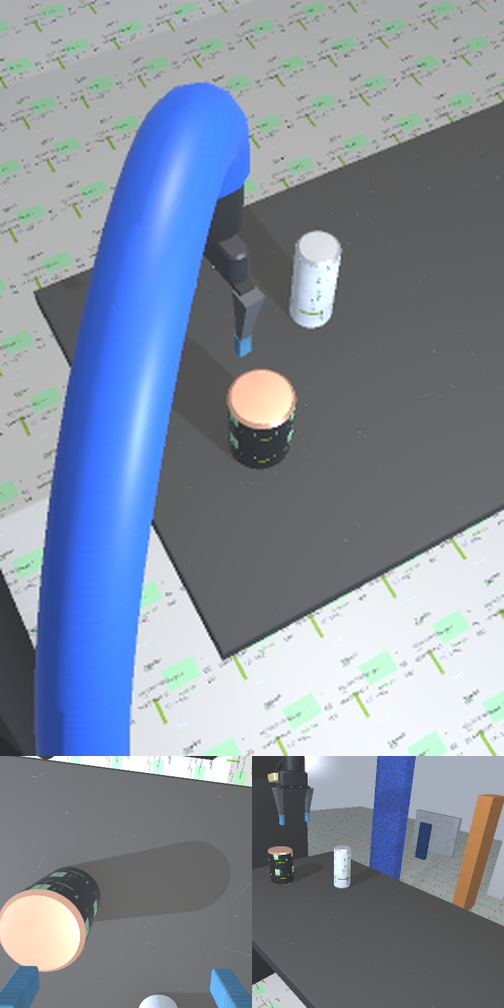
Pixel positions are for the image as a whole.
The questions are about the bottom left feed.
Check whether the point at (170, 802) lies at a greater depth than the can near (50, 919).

Yes

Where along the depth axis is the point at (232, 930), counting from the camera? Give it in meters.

0.316 meters

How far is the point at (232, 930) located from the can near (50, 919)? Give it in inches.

9.0 inches

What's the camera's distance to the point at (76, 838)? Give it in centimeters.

29.4 centimeters

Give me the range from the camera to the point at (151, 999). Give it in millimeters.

329 millimeters

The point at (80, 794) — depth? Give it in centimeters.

28.2 centimeters

